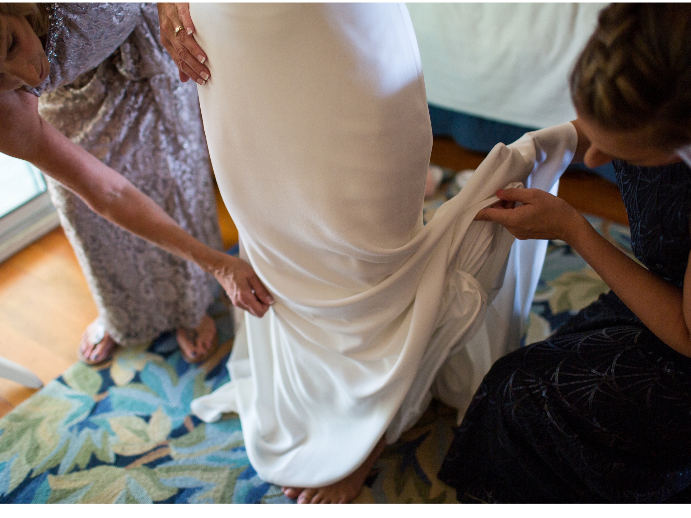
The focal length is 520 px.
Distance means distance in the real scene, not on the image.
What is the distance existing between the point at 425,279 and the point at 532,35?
1.27 m

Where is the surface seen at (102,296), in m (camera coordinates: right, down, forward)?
(-0.65, 0.10, 1.38)

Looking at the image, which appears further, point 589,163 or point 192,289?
point 192,289

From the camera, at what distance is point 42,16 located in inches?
32.7

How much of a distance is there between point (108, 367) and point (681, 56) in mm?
1467

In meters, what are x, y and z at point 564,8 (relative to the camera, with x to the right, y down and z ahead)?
(0.70, -0.80, 1.67)

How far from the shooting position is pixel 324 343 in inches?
38.8

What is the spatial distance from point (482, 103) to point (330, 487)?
1.46m

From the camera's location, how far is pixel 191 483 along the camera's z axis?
1174 mm

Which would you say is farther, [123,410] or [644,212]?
[123,410]

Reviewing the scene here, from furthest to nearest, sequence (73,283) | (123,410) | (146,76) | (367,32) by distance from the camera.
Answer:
(73,283), (123,410), (146,76), (367,32)

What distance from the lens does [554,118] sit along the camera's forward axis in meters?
1.82

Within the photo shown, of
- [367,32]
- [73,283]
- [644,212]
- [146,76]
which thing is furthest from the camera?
[73,283]

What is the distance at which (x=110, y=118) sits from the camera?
3.75 ft

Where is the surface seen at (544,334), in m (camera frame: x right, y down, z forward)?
(0.55, 0.21, 1.44)

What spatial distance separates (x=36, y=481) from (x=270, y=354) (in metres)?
0.63

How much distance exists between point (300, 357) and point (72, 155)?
0.60 m

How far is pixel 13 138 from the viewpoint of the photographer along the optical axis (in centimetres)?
91

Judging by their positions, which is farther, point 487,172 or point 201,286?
point 201,286

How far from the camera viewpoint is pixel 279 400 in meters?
1.14

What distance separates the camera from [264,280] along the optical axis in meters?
0.97

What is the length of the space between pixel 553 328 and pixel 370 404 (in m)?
0.70

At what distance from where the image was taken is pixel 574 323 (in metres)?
1.02
